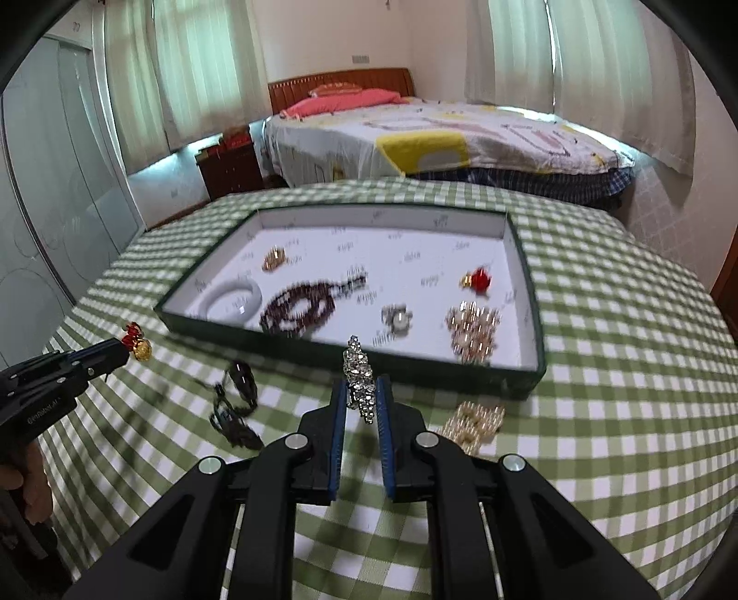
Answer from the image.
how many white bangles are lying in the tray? there is one white bangle in the tray.
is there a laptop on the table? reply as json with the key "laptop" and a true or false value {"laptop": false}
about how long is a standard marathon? a marathon is about 42.2 kilometres long.
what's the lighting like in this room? dim, with daylight through the curtains
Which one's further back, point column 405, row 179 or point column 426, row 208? It would be point column 405, row 179.
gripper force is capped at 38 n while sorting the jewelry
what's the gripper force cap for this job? 38 n
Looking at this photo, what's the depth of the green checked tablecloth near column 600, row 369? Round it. 16 cm, roughly.
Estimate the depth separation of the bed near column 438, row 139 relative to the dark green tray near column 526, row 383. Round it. 36 cm.
